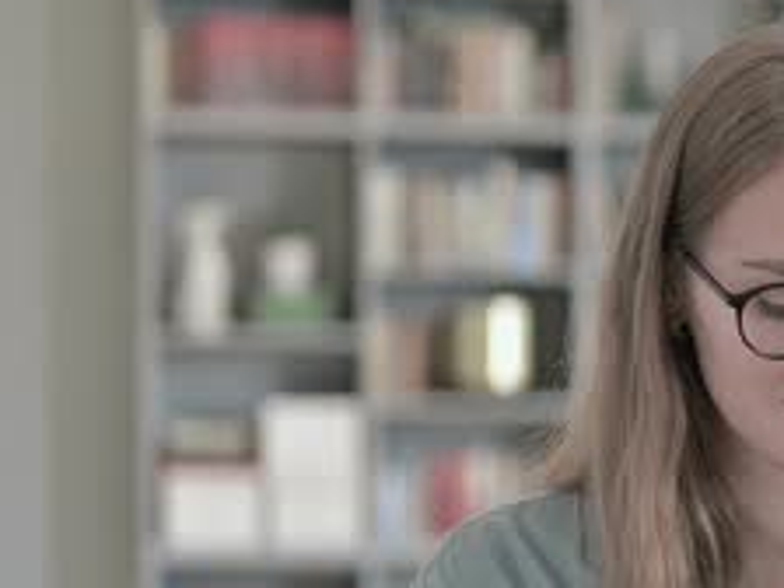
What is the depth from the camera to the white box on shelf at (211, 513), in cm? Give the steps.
Edge pixels: (160, 507), (262, 507)
True span across the line of sight ≈ 23.3 cm
Span in the image = 262 - 160 = 102 px
Focal length ≈ 3490 px
Depth = focal length * true span / span in the image = 3490 * 23.3 / 102 = 797.2 cm
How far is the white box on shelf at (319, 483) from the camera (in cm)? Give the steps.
Edge pixels: (312, 396), (312, 551)
True span across the line of sight ≈ 35.7 cm
Span in the image = 551 - 396 = 155 px
Depth = focal length * true span / span in the image = 3490 * 35.7 / 155 = 803.8 cm
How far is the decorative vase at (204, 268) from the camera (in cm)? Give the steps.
Edge pixels: (209, 197), (200, 340)
True span across the line of sight ≈ 32.7 cm
Span in the image = sqrt((209 - 200)^2 + (340 - 197)^2) = 143 px
Depth = focal length * true span / span in the image = 3490 * 32.7 / 143 = 798.1 cm
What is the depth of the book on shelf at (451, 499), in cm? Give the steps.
Edge pixels: (375, 492), (529, 492)
True span across the line of sight ≈ 35.7 cm
Span in the image = 529 - 375 = 154 px
Depth = focal length * true span / span in the image = 3490 * 35.7 / 154 = 809.0 cm
